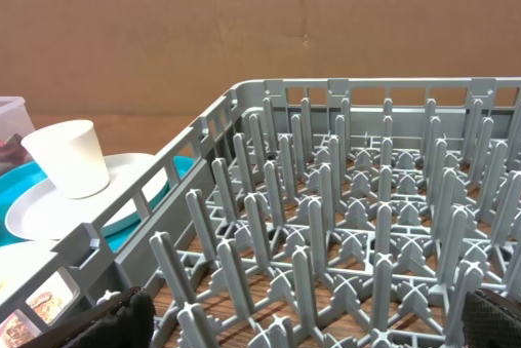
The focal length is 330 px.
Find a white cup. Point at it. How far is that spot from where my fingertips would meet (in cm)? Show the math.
Where the fingertips would meet: pixel (307, 305), depth ≈ 9.5 cm
White cup: pixel (61, 145), depth ≈ 38.7 cm
Ahead = object depth - fingertip depth = 38.7 - 9.5 = 29.2 cm
Right of the fingertips ≈ -29.0 cm
Down from the fingertips ≈ -7.9 cm
Straight-line distance = √(ahead² + right² + down²) = √(29.2² + (-29.0)² + (-7.9)²) = 41.9 cm
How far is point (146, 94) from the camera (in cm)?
68.6
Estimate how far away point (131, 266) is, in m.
0.28
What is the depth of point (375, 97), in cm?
51.3
